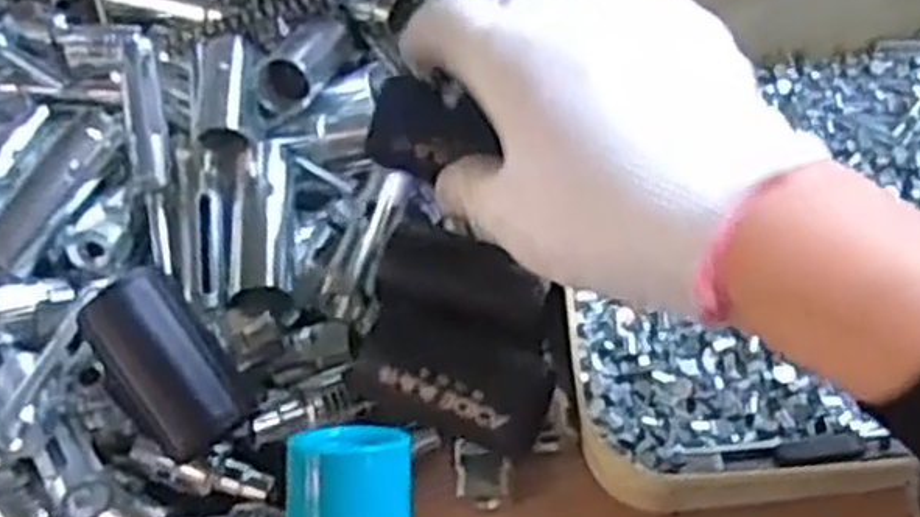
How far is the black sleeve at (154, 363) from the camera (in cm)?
36.0
